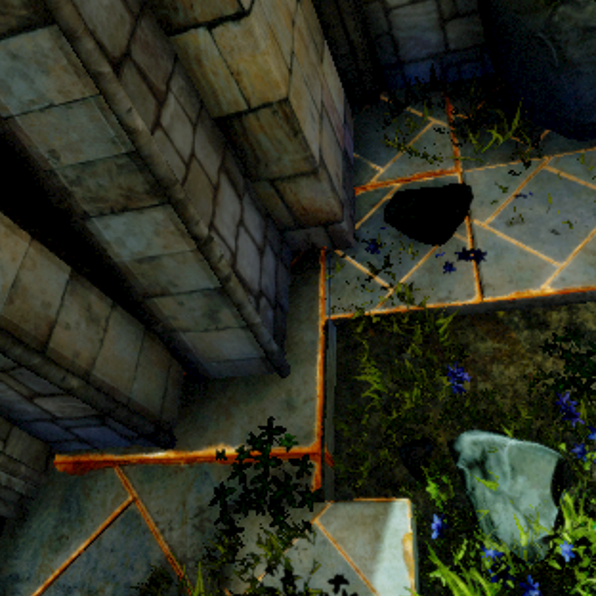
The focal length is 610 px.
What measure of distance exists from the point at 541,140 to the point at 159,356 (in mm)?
3309

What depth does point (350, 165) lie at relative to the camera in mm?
5022

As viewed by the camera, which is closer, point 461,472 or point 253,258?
point 461,472

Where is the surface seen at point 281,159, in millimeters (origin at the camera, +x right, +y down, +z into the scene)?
(-109, -926, 3916)

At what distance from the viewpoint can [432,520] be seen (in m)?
3.83

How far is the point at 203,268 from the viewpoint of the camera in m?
3.50

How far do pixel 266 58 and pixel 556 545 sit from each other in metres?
2.98

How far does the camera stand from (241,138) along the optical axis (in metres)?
3.76

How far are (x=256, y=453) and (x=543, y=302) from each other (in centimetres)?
209

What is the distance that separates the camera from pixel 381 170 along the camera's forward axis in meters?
5.00

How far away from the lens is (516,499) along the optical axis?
139 inches

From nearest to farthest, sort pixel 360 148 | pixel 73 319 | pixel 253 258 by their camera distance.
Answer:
pixel 73 319
pixel 253 258
pixel 360 148

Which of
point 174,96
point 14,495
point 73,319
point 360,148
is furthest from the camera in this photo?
point 360,148

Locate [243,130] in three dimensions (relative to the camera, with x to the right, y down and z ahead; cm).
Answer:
(-34, -106, 370)

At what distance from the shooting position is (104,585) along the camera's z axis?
4029 millimetres

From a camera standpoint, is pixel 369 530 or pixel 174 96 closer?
pixel 174 96

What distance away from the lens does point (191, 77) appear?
11.0ft

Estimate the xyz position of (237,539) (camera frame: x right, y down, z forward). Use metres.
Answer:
(-0.35, 1.31, 3.80)

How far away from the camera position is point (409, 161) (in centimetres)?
495

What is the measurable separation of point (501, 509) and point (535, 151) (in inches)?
102

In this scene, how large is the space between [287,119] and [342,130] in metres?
1.41

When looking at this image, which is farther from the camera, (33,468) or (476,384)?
(33,468)

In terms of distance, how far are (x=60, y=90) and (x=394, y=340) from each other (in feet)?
9.21
